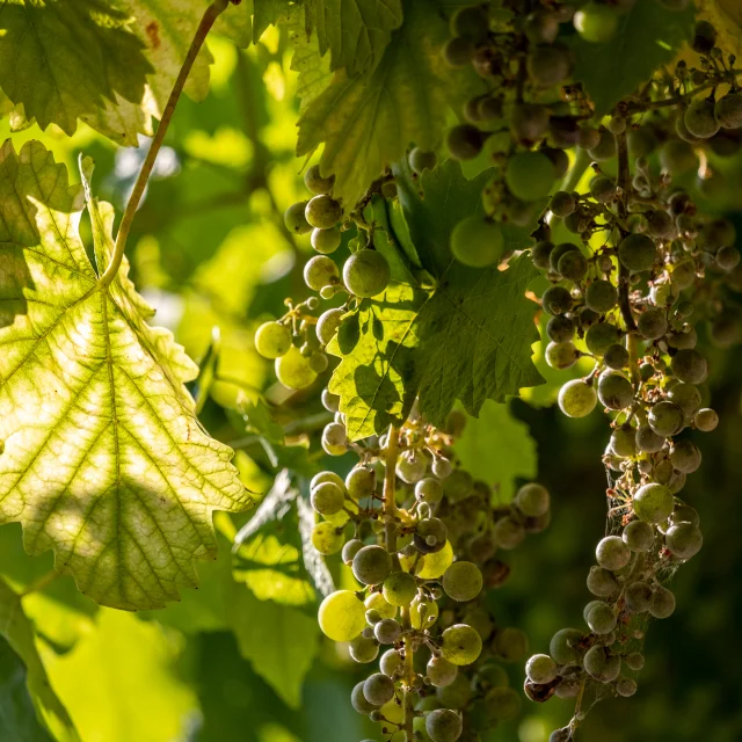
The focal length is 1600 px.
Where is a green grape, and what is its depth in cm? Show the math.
Pixel: (477, 241)
Edge pixels: (451, 235), (503, 248)
Apparent size = sqrt((503 - 451)^2 + (248 - 235)^2) = 54 px
Actual size ≈ 1.4 cm
Distance = focal length * actual size / apparent size = 1600 * 1.4 / 54 = 41.5 cm
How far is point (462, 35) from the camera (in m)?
0.420
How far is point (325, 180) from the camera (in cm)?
48.6
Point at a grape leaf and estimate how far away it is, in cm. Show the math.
Pixel: (437, 324)
Edge pixels: (377, 433), (488, 175)
Apparent size = sqrt((488 - 377)^2 + (433 - 175)^2) = 281 px
Actual size ≈ 8.8 cm
Distance = focal length * actual size / apparent size = 1600 * 8.8 / 281 = 50.1 cm
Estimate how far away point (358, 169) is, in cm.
46.8
